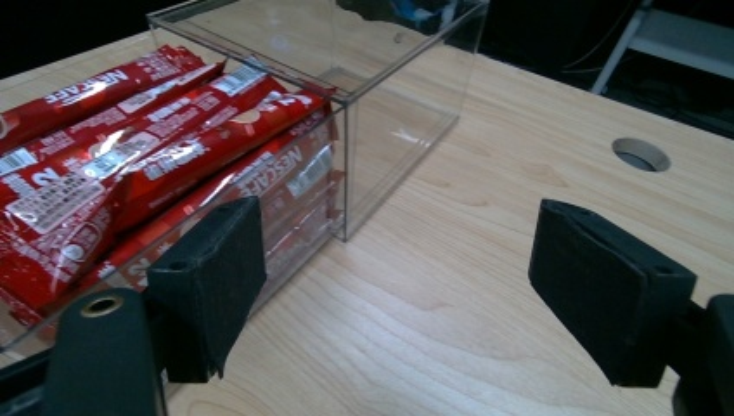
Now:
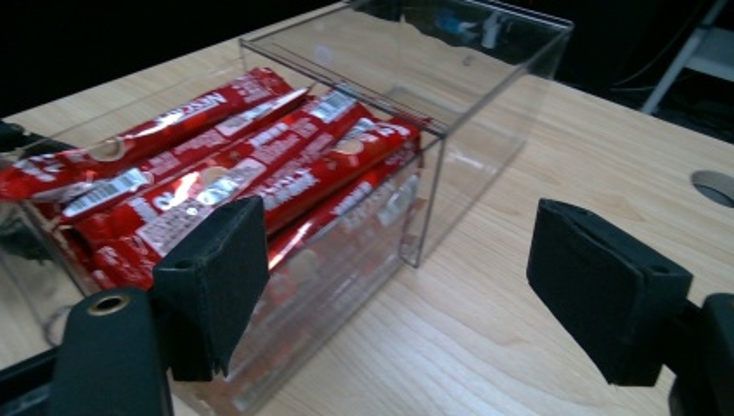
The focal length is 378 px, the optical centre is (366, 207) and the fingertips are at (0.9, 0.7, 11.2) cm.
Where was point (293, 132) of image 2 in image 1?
[194, 106]
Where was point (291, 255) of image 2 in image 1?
[180, 225]
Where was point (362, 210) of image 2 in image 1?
[264, 180]
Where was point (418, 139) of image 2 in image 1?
[328, 110]
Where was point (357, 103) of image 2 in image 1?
[267, 76]
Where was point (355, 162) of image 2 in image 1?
[251, 130]
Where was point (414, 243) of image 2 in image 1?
[339, 216]
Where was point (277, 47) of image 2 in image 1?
[192, 25]
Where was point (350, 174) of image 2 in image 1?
[248, 143]
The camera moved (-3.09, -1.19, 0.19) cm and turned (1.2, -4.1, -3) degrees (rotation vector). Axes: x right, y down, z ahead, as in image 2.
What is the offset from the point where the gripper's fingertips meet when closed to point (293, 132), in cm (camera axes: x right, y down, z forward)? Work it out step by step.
Match in image 1: (194, 106)
Lens distortion: small
Without the rotation = (194, 106) rotated by (-1.2, 4.1, 3) degrees = (232, 109)
Shift in x = 232 - 293 = -61 px
Pixels from centre = 232 - 366 = -134 px
Depth = (focal length · move right - pixels from centre · move ahead) / shift = (378 · (-3.09) - (-134) · 0.19) / (-61) = (-1168.02 - (-25.46)) / (-61) = -1142.56 / (-61) = 18.7 cm
Right of the camera = (x - centre x) · depth / focal length = (293 - 366) · 18.7 / 378 = -3.6 cm
Down from the camera = (y - centre y) · depth / focal length = (132 - 207) · 18.7 / 378 = -3.7 cm
Offset = (right, down, depth) - fingertips = (-3.6, -3.7, 18.7) - (0.9, 0.7, 11.2) = (-4.5, -4.4, 7.5) cm
Between the fingers? no
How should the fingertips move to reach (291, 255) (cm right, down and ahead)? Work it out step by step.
Match in image 1: (180, 225)
Lens distortion: small
Without the rotation = (180, 225) rotated by (-1.2, 4.1, 3) degrees = (211, 223)
Shift in x = 211 - 291 = -80 px
Pixels from centre = 211 - 366 = -155 px
Depth = (focal length · move right - pixels from centre · move ahead) / shift = (378 · (-3.09) - (-155) · 0.19) / (-80) = (-1168.02 - (-29.45)) / (-80) = -1138.57 / (-80) = 14.2 cm
Right of the camera = (x - centre x) · depth / focal length = (291 - 366) · 14.2 / 378 = -2.8 cm
Down from the camera = (y - centre y) · depth / focal length = (255 - 207) · 14.2 / 378 = 1.8 cm
Offset = (right, down, depth) - fingertips = (-2.8, 1.8, 14.2) - (0.9, 0.7, 11.2) = (-3.7, 1.1, 3.0) cm
Between the fingers? no
